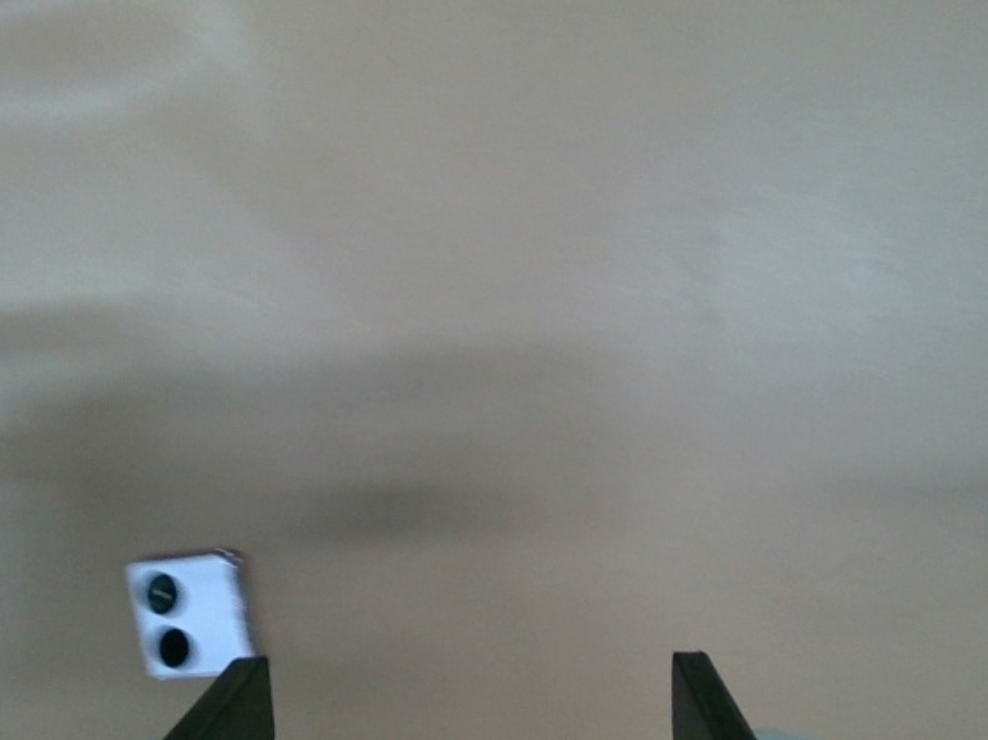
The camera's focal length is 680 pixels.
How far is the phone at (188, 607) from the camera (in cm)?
48.9
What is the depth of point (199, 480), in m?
0.47
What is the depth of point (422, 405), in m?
0.45
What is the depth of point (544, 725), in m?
0.47
